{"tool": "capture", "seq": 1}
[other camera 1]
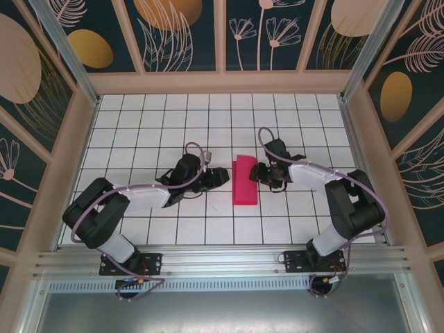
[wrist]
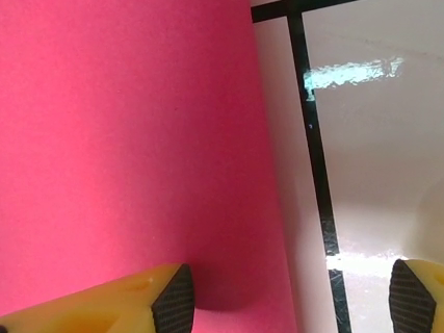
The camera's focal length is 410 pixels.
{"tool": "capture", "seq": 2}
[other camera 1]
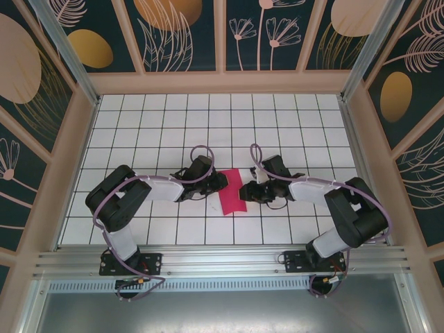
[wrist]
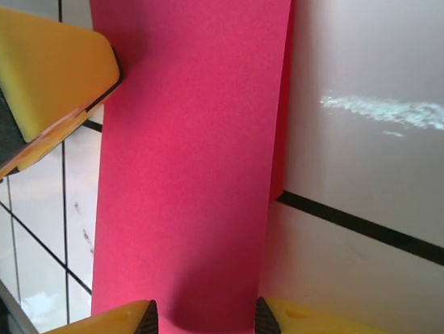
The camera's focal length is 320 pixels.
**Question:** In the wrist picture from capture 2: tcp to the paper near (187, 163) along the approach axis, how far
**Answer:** 3.6 cm

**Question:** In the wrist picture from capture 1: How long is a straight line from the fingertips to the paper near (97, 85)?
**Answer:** 6.5 cm

